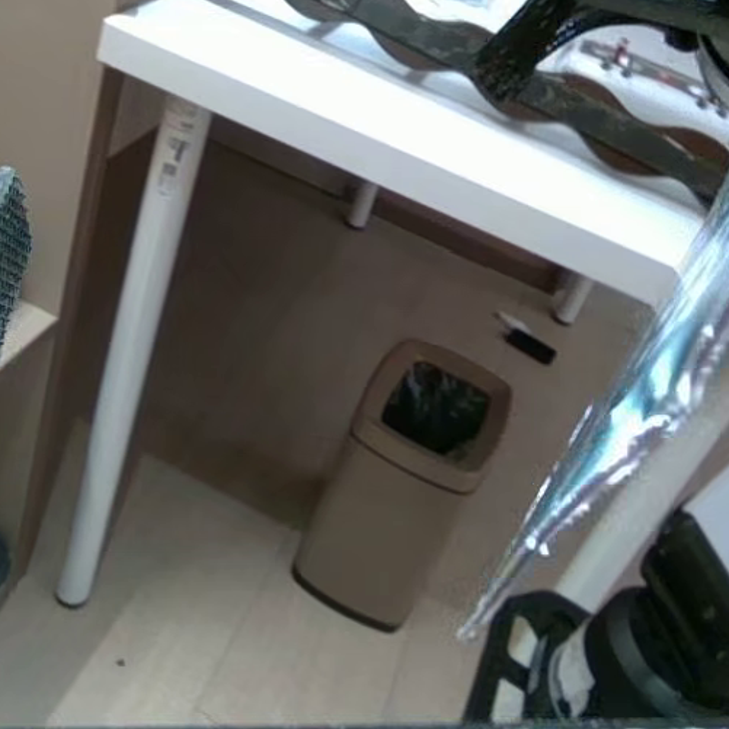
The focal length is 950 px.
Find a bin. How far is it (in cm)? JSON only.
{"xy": [411, 479], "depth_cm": 104.9}
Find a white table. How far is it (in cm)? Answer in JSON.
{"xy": [390, 115], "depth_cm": 67.6}
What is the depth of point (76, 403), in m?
1.002
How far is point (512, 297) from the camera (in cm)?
185.8
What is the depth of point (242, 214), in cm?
181.1
